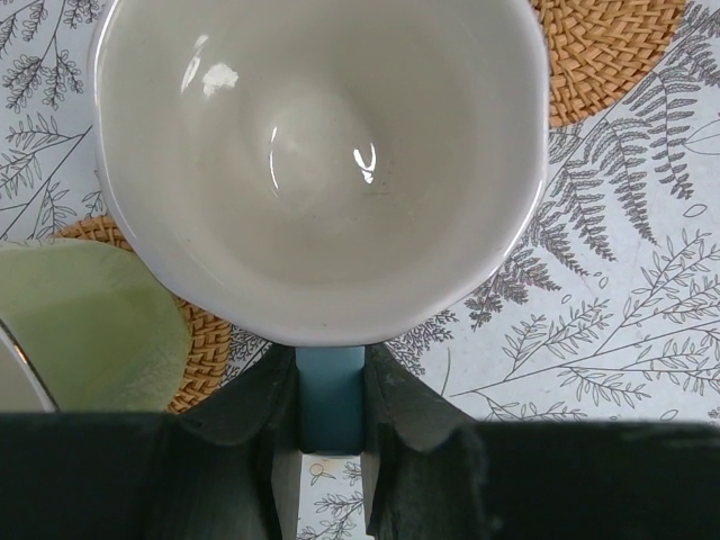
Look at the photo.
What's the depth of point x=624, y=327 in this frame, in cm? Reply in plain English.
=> Looking through the camera, point x=624, y=327 is about 21.2 cm away.
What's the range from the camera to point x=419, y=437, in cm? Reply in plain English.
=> From the lens, point x=419, y=437 is about 6.7 cm away.
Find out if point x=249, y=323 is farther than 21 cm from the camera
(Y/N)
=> N.
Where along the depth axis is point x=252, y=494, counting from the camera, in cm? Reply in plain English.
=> The z-distance from the camera to point x=252, y=494 is 7.2 cm.
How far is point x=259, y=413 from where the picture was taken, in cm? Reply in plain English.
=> From the viewpoint of this photo, point x=259, y=413 is 8.1 cm away.
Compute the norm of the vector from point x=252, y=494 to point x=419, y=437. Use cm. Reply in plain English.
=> Point x=252, y=494 and point x=419, y=437 are 2.7 cm apart.
